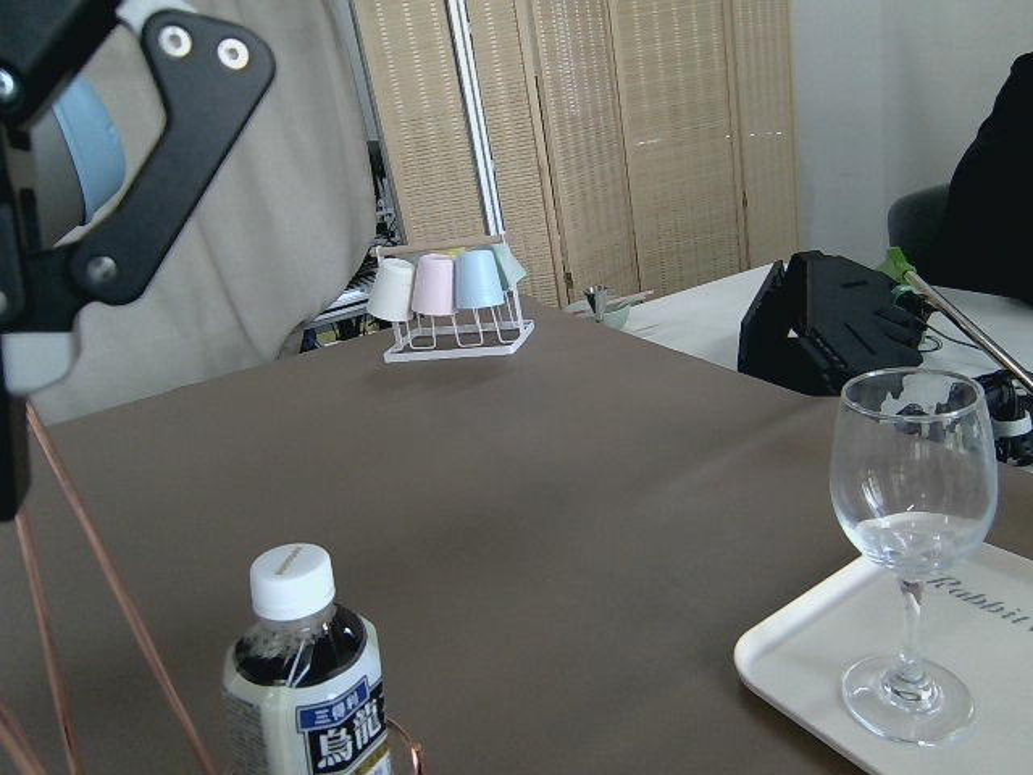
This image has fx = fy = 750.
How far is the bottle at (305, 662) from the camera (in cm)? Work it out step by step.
Real span ≈ 6.6 cm
Opposite edges: (224, 670), (378, 655)
Apparent span = √((378 - 224)² + (670 - 655)²) = 155 px
Distance from the camera = focal length · real span / apparent span = 750 · 6.6 / 155 = 31.9 cm
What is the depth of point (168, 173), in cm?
15.5
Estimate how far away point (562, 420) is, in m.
0.888
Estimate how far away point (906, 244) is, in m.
1.579
